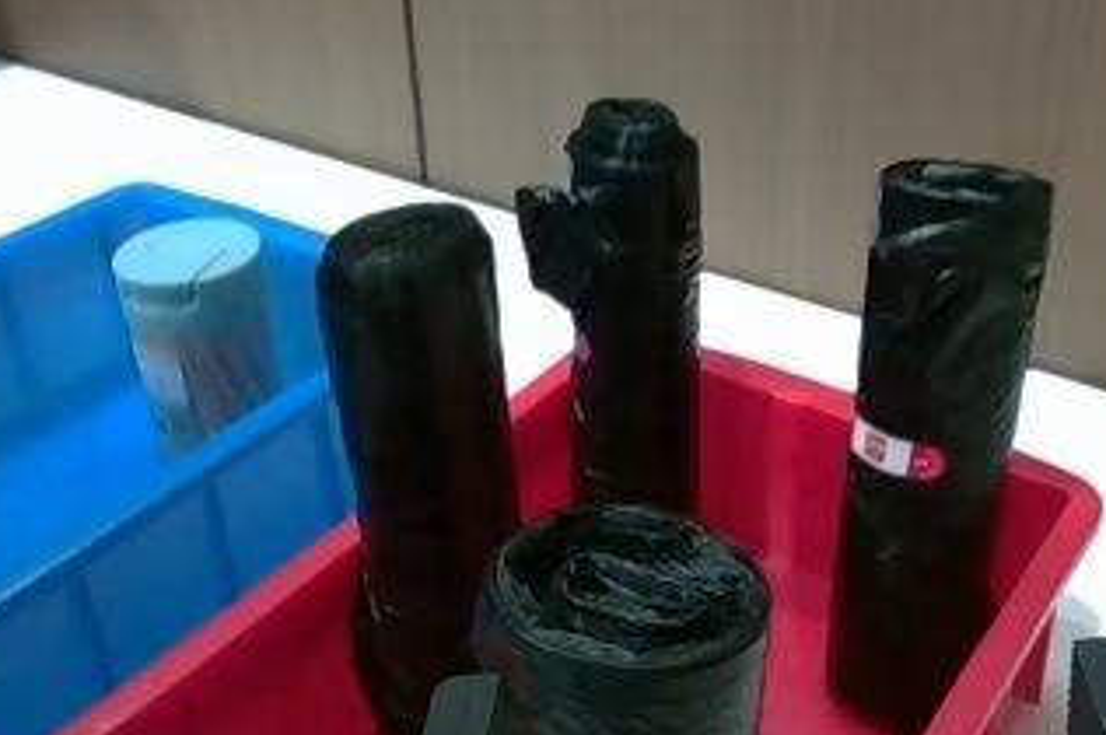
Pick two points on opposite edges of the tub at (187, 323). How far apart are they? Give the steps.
Physical size ≈ 4.6 cm
Edges: (130, 346), (267, 314)
Size in pixels = sqrt((267 - 130)^2 + (346 - 314)^2) = 141 px
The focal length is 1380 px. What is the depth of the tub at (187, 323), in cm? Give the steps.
Distance = focal length * physical size / size in pixels = 1380 * 4.6 / 141 = 45.0 cm
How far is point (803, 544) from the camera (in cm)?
46.1
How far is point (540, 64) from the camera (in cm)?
66.2
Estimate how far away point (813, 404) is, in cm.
43.9
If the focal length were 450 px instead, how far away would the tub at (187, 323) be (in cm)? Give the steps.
Distance = focal length * physical size / size in pixels = 450 * 4.6 / 141 = 14.7 cm
